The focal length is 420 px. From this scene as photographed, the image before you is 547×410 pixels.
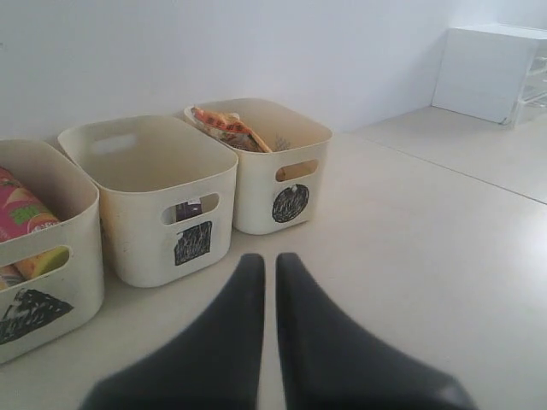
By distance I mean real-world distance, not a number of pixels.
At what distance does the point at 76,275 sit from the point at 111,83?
12.63 inches

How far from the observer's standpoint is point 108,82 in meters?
0.633

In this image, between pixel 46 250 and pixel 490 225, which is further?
pixel 490 225

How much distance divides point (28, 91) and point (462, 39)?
110.5 cm

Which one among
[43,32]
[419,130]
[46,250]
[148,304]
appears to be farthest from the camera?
[419,130]

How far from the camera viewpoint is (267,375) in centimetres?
43.1

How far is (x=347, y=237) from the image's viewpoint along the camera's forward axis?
25.60 inches

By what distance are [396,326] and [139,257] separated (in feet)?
1.020

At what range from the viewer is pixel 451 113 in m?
1.257

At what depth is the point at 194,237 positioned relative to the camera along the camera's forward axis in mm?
522

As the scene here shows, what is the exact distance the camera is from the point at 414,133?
3.563 feet

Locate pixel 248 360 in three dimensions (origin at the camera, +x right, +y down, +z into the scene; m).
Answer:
(-0.004, 0.027, 0.066)

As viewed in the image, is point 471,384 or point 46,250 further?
point 471,384

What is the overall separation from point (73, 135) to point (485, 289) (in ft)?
1.989

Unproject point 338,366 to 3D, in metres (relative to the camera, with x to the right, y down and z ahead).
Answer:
(0.010, 0.026, 0.061)

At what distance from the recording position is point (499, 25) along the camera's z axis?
1380mm

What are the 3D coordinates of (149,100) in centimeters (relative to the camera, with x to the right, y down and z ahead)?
(-19.9, -14.0, 68.8)

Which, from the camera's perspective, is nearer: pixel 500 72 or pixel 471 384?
pixel 471 384

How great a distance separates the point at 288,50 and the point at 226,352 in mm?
836

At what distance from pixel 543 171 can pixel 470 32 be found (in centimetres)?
48.4

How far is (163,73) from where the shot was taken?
2.252 ft

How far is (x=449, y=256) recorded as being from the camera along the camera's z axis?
618mm

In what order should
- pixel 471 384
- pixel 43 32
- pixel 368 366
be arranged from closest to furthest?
pixel 368 366 → pixel 471 384 → pixel 43 32
